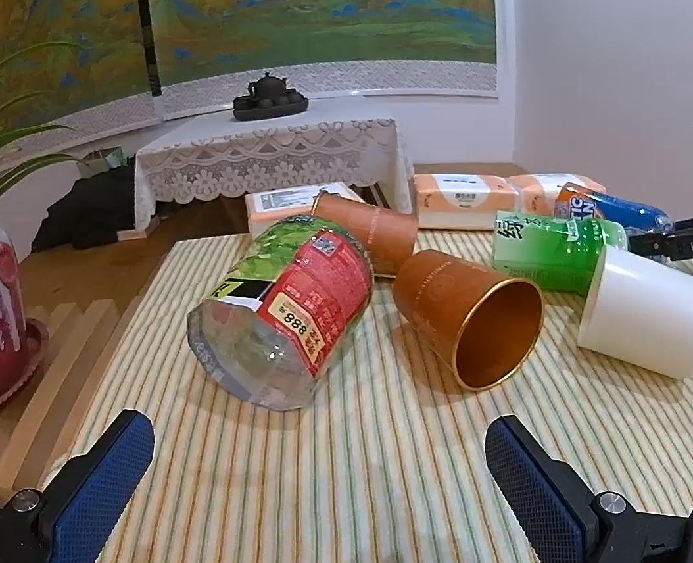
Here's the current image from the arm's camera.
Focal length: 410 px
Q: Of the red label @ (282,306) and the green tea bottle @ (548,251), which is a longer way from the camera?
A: the green tea bottle
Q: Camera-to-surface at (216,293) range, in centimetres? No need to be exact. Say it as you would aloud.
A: twenty centimetres
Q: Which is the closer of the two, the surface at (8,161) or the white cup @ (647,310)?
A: the white cup @ (647,310)
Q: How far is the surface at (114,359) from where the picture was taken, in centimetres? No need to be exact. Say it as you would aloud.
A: twenty-seven centimetres
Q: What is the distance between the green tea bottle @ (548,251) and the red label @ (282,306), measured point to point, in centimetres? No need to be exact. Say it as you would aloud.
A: twenty-one centimetres
